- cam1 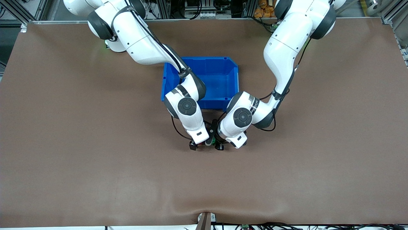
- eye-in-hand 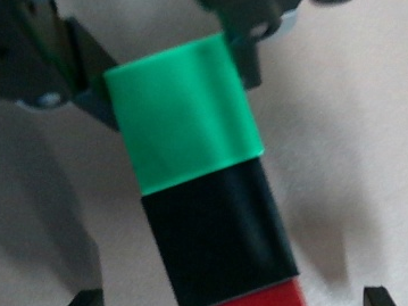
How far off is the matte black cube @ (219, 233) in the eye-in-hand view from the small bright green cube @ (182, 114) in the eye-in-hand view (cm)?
3.7 cm

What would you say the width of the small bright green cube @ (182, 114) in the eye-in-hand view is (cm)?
3.8 cm

